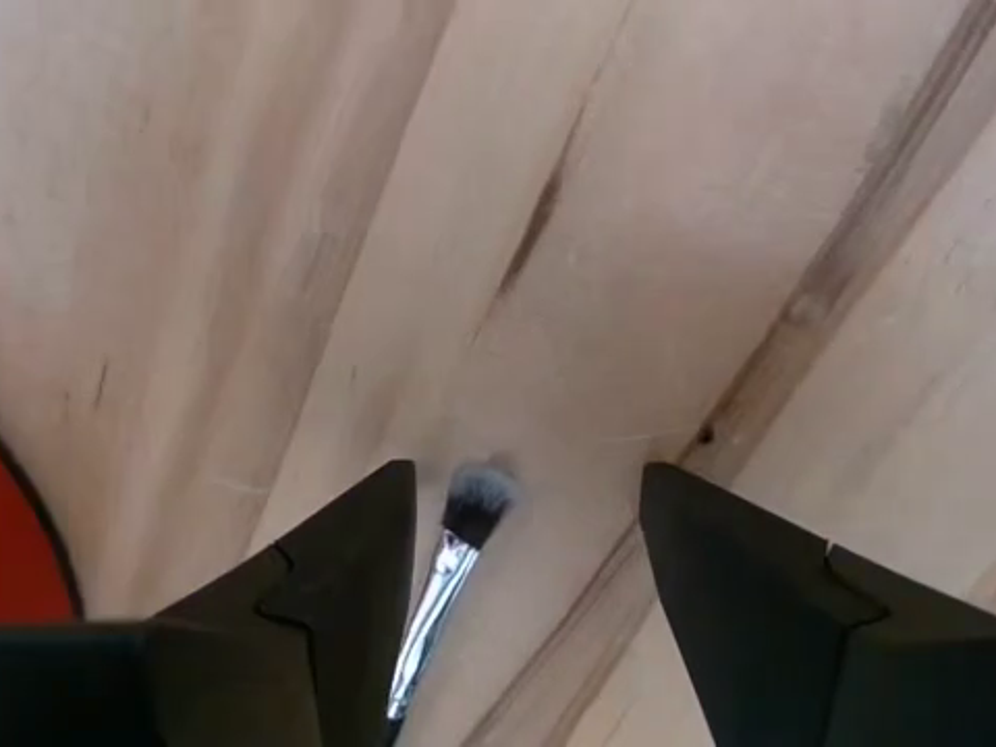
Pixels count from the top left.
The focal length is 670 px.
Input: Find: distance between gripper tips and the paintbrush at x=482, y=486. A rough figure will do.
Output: 0.01 m.
